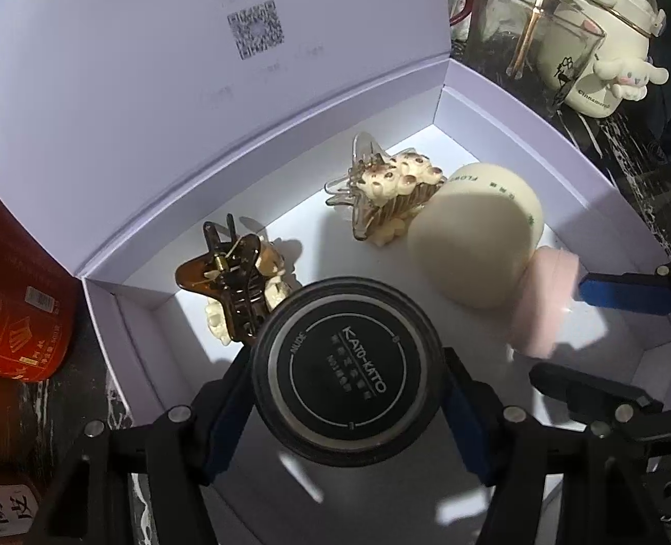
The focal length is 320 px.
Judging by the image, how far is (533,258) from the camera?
0.351ft

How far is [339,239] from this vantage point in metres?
0.161

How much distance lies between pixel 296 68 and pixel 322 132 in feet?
0.117

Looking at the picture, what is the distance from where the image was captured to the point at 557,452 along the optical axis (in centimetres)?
5.6

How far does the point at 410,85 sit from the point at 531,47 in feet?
0.249

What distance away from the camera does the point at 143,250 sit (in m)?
0.117

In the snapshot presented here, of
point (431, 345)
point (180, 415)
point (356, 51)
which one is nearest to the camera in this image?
point (180, 415)

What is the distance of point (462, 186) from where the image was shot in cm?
11.3

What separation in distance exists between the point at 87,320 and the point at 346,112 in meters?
0.198

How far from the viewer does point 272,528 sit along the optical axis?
0.343ft

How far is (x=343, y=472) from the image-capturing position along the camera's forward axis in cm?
12.1

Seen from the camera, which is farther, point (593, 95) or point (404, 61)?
point (593, 95)

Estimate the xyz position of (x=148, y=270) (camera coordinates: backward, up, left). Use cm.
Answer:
(-12.7, 0.1, 8.6)

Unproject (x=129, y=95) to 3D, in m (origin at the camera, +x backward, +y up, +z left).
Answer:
(-0.077, 0.059, 0.070)

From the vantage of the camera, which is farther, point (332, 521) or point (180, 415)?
point (332, 521)

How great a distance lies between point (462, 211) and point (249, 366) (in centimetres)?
9.3

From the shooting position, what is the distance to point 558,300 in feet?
0.313

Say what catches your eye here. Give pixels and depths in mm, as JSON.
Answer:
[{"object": "cream round case", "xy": [476, 239], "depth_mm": 107}, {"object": "lavender box", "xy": [537, 142], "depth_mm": 133}, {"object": "spoon", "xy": [527, 40], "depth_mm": 111}, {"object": "pink jar", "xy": [543, 301], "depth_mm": 98}, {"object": "black round jar", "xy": [342, 373], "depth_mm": 92}]
